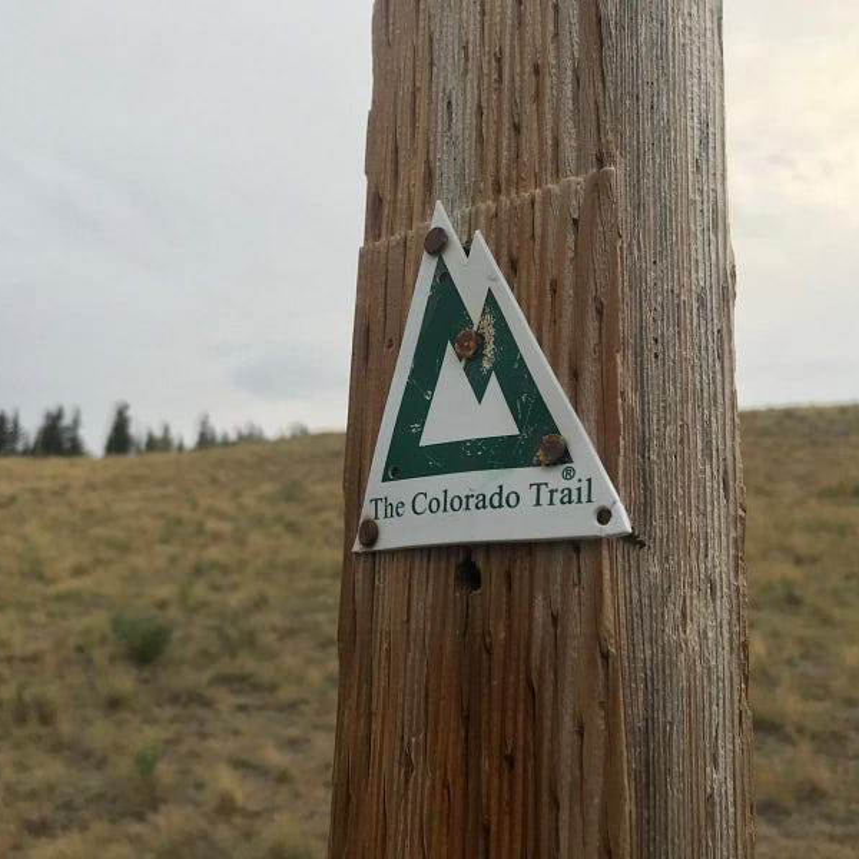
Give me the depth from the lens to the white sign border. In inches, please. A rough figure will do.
about 19 inches
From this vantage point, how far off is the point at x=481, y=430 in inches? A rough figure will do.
about 19 inches
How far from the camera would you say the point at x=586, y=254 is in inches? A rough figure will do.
about 18 inches
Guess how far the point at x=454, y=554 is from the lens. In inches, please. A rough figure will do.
about 19 inches
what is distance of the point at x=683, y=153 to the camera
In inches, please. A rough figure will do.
about 19 inches
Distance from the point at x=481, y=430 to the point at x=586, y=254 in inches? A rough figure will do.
about 3 inches
